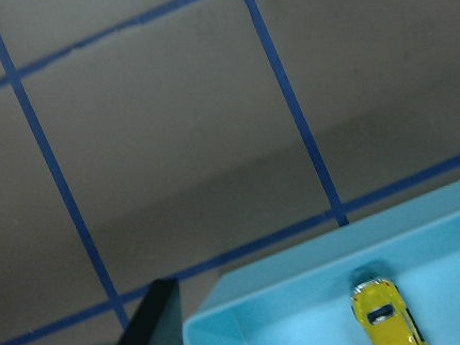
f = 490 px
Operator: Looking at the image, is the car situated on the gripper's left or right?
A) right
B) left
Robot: A
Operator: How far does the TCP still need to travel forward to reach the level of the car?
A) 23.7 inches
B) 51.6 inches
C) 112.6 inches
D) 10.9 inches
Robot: D
